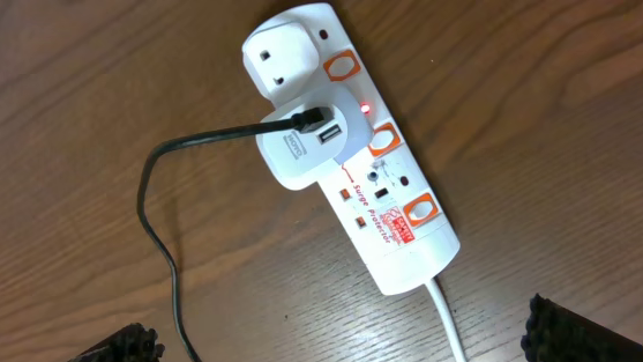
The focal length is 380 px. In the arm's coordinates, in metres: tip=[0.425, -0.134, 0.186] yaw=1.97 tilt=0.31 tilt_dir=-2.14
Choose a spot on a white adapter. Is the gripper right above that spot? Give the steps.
White adapter: pixel (303, 155)
Where the gripper would land: (370, 215)
Offset right in the image ≈ -0.039 m
Offset up in the image ≈ 0.041 m
Image right, in the arm's axes = (cos(yaw), sin(yaw)) = (cos(1.97), sin(1.97)) = (-0.389, 0.921)
Image up, in the arm's axes = (-sin(yaw), cos(yaw)) = (-0.921, -0.389)
Move = offset right × image right + offset up × image up = -0.039 × (-0.389, 0.921) + 0.041 × (-0.921, -0.389) = (-0.023, -0.052) m
Target = tip + move = (0.425, -0.134) + (-0.023, -0.052) = (0.402, -0.186) m
Distance to move = √((-0.023)² + (-0.052)²) = 0.057 m
Lined up (within 0.02 m)? 0.057 ≥ 0.02, so no
